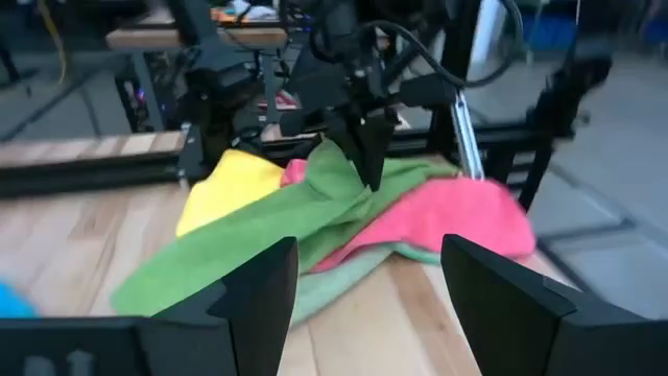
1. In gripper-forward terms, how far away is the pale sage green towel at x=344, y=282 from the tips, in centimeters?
18.8
